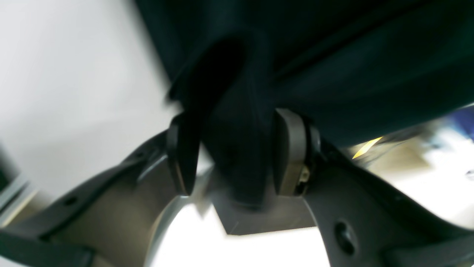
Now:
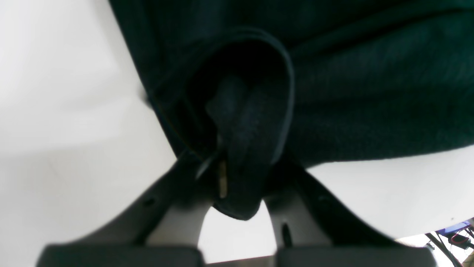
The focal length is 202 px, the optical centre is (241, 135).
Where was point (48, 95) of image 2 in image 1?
[95, 16]
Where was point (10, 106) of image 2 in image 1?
[67, 33]
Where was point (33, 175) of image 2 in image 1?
[96, 96]
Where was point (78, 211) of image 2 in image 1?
[135, 124]
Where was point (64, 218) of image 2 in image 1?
[126, 132]
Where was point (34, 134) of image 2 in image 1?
[90, 56]
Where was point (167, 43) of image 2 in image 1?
moved
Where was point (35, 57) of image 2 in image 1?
out of view
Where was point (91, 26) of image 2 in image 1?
out of view
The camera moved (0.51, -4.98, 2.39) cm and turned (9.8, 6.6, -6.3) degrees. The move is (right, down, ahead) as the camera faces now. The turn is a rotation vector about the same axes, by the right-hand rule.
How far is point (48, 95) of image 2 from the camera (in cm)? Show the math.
Match in image 1: (95, 16)
Lens distortion: small
Corrected for the turn = (95, 16) rotated by (-9.8, -6.6, 6.3) degrees = (85, 35)
Disparity in y = 35 - 95 = -60 px
Pixels from centre = 35 - 135 = -100 px
Depth = (focal length * move down - pixels from centre * move ahead) / disparity = (202 * (-4.98) - (-100) * 2.39) / (-60) = (-1005.96 - (-239)) / (-60) = -766.96 / (-60) = 12.8 cm
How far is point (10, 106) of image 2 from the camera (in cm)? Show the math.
Match in image 1: (67, 33)
Lens distortion: too large to triangulate
Estimated depth ≈ 12.8 cm
